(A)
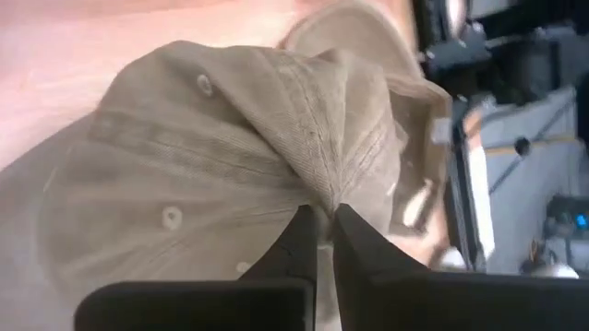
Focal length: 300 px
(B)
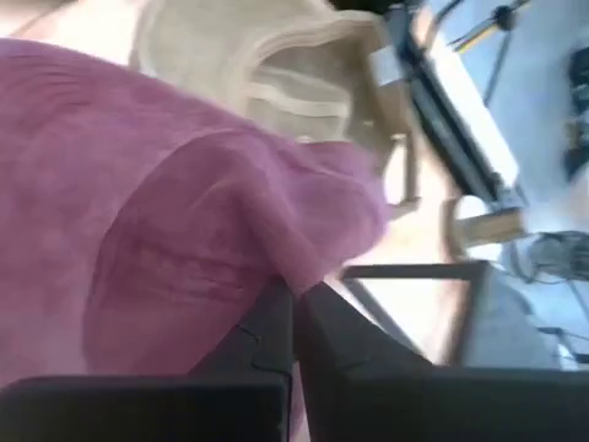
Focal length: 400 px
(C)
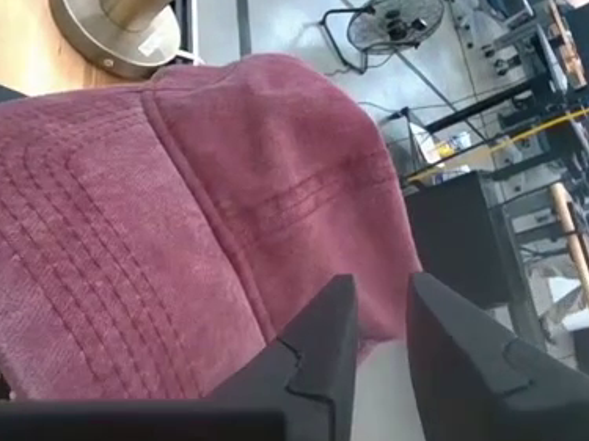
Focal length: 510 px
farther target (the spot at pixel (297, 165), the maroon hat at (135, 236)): the spot at pixel (297, 165)
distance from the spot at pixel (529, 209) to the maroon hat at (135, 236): 278.1 cm
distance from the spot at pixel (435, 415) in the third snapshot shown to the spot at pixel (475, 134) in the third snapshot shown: 349.8 cm
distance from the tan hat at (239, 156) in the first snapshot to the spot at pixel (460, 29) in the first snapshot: 55.6 cm
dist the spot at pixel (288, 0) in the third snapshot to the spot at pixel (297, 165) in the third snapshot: 260.6 cm
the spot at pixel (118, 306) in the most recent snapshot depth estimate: 13.2 cm
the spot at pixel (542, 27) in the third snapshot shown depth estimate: 255.0 cm
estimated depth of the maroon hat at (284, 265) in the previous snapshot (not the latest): 10.0 cm
